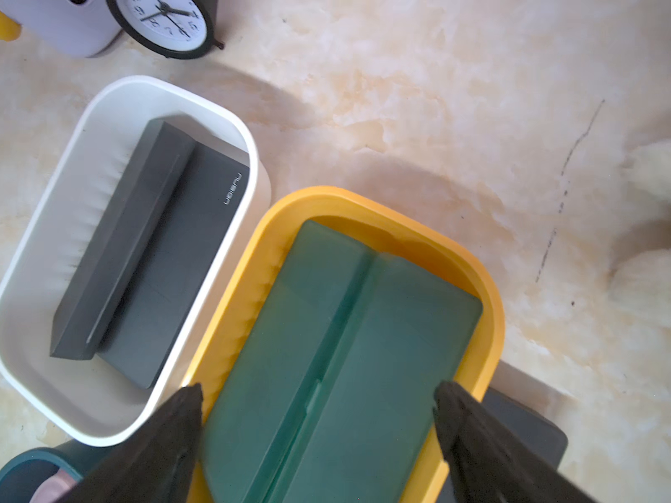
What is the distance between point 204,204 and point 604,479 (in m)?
0.357

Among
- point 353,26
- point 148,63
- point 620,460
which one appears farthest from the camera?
point 148,63

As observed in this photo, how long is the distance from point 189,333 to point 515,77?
0.321 m

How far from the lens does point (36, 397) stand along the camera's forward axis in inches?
7.68

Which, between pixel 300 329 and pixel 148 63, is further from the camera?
pixel 148 63

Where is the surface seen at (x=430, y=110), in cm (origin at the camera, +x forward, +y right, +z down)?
(25.3, 8.2, -11.5)

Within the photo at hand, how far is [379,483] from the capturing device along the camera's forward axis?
174mm

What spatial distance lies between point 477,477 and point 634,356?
0.225 m

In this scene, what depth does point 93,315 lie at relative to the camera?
0.211m

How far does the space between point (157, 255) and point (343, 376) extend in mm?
183

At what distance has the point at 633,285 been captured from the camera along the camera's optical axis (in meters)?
0.209

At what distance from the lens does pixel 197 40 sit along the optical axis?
0.262 meters

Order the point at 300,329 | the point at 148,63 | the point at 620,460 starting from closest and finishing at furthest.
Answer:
1. the point at 300,329
2. the point at 620,460
3. the point at 148,63

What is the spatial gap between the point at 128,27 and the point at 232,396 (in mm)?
317

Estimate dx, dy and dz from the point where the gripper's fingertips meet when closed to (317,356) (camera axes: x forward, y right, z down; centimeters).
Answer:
(8.7, -0.6, 1.4)

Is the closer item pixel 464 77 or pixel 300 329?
pixel 300 329

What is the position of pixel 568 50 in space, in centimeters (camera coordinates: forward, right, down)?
(24.7, 19.2, -15.6)

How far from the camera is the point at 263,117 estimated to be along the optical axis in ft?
0.880

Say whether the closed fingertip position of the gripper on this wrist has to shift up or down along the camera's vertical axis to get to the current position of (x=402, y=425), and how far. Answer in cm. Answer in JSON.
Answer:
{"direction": "down", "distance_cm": 4.8}

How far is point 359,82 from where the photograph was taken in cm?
26.2

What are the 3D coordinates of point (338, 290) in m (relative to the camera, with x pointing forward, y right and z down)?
(0.188, 0.001, 0.024)

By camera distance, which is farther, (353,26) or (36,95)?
(36,95)

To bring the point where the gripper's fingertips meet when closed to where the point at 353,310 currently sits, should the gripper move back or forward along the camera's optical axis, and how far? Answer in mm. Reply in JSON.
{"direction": "forward", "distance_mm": 88}

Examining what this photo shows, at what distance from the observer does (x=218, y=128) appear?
0.727ft

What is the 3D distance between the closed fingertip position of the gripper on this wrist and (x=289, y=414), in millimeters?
100

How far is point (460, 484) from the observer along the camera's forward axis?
0.087m

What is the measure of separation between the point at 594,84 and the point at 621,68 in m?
0.022
